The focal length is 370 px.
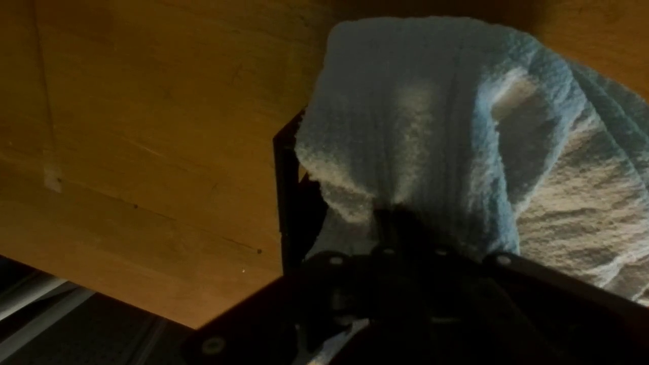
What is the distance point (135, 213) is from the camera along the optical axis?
1.271 feet

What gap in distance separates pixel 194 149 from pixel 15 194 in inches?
9.76

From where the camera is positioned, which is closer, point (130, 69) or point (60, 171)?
point (130, 69)

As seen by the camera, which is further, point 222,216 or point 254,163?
point 222,216

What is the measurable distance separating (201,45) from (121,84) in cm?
8.9

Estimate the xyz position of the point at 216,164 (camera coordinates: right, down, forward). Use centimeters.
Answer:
(-9.9, -1.9, 33.7)

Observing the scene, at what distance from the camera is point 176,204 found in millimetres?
369

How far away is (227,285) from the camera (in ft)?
1.32

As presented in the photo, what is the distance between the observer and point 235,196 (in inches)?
13.72

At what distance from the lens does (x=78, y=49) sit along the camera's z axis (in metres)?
0.32

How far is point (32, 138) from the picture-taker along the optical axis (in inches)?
14.71

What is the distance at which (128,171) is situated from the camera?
36.4cm

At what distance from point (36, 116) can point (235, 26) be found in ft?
0.77

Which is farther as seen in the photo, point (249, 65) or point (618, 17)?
point (249, 65)

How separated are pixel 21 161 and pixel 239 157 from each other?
0.25 metres

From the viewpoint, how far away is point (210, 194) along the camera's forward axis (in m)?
0.35

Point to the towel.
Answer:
(405, 112)

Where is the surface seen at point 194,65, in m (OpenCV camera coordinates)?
(-0.106, -0.096, 0.299)
